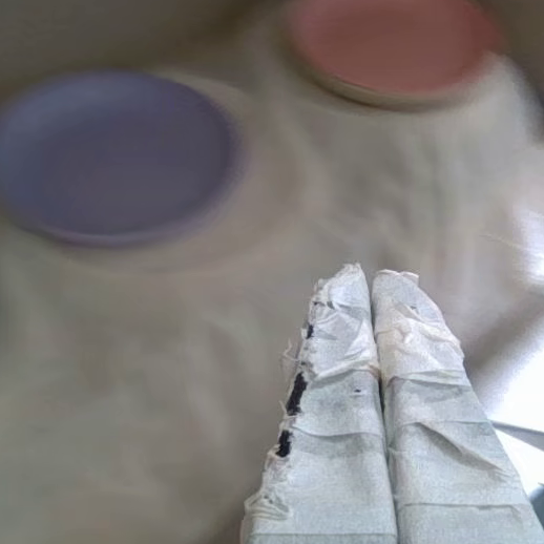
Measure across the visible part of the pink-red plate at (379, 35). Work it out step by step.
True size ~ 19.7 cm
Endpoints: (287, 20), (492, 54)
Apparent size = sqrt((492 - 287)**2 + (54 - 20)**2) = 208 px
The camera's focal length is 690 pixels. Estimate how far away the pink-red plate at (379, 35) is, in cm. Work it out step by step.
Depth = focal length * true size / apparent size = 690 * 19.7 / 208 = 65.4 cm
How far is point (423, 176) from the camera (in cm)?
60.5
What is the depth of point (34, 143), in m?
0.528
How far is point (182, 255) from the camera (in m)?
0.472
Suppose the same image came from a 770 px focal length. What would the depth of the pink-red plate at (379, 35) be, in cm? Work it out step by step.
Depth = focal length * true size / apparent size = 770 * 19.7 / 208 = 72.9 cm
